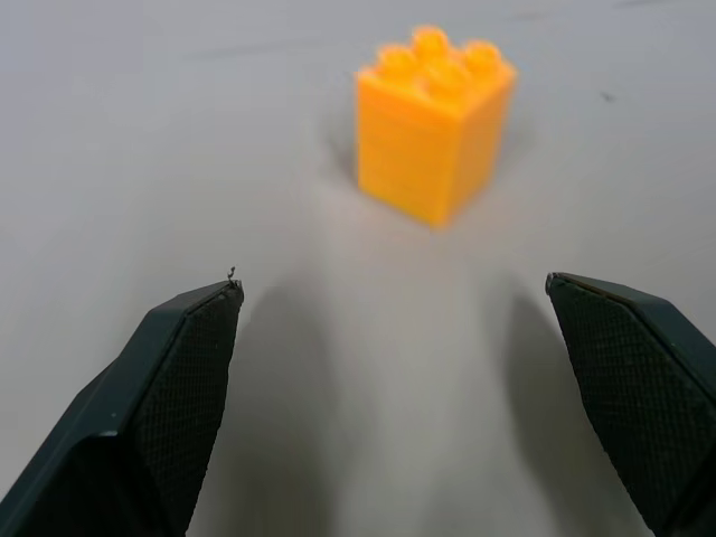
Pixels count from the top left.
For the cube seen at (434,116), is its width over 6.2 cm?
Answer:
no
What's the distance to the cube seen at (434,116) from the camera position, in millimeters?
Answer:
101 mm
